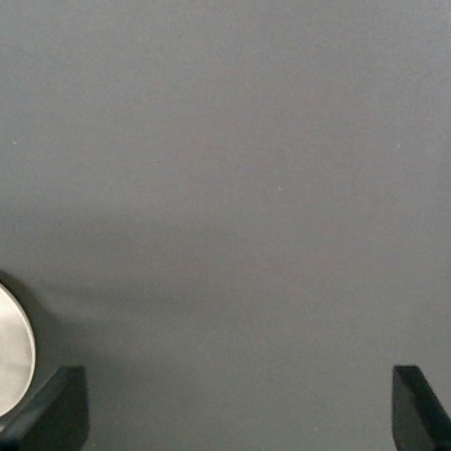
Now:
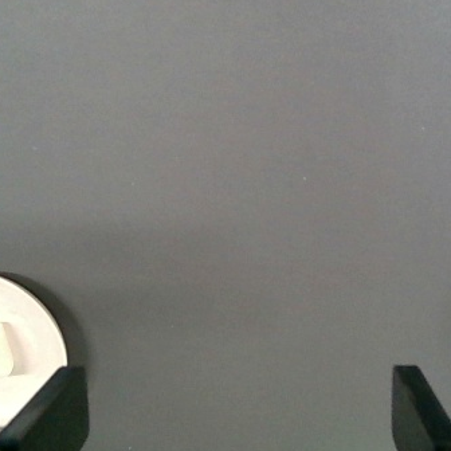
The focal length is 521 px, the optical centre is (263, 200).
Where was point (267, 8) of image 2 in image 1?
[251, 18]
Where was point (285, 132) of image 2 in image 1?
[262, 141]
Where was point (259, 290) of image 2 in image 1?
[229, 296]
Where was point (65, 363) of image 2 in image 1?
[33, 356]
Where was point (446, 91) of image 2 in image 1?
[423, 111]
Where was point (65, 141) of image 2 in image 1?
[44, 137]
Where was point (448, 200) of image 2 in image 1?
[420, 218]
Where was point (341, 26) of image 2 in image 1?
[323, 40]
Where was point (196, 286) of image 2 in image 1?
[167, 288]
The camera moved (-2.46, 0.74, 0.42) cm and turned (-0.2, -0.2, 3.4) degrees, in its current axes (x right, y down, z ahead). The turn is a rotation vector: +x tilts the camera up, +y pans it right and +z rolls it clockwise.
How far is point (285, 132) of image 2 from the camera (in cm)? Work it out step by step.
Same point in image 1: (262, 141)
Lens distortion: small
With the camera's turn undone = (262, 141) rotated by (0.2, 0.2, -3.4) degrees = (260, 139)
Disparity in x = 260 − 285 = -25 px
Pixels from centre = 260 − 263 = -3 px
Depth = (focal length × move right − pixels from centre × move ahead) / disparity = (521 × (-2.46) − (-3) × 0.42) / (-25) = (-1281.66 − (-1.26)) / (-25) = -1280.4 / (-25) = 51.2 cm
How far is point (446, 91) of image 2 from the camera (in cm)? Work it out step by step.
Same point in image 1: (423, 111)
Lens distortion: small
With the camera's turn undone = (423, 111) rotated by (0.2, 0.2, -3.4) degrees = (419, 100)
Disparity in x = 419 − 446 = -27 px
Pixels from centre = 419 − 263 = 156 px
Depth = (focal length × move right − pixels from centre × move ahead) / disparity = (521 × (-2.46) − 156 × 0.42) / (-27) = (-1281.66 − 65.52) / (-27) = -1347.18 / (-27) = 49.9 cm
